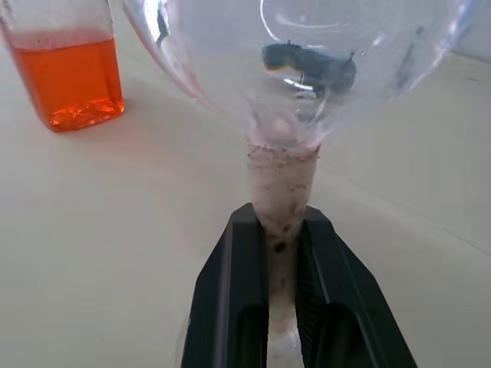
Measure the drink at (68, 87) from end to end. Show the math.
Physical size ≈ 6.2 cm
Opposite edges: (60, 30), (75, 129)
Apparent size = √((75 − 60)² + (129 − 30)²) = 100 px
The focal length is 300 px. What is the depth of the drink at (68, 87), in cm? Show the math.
Depth = focal length × physical size ÷ apparent size = 300 × 6.2 ÷ 100 = 18.6 cm
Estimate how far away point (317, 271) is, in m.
0.063
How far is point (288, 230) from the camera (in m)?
0.073
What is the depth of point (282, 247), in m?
0.075
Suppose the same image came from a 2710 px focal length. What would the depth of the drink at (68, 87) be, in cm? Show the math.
Depth = focal length × physical size ÷ apparent size = 2710 × 6.2 ÷ 100 = 168.0 cm
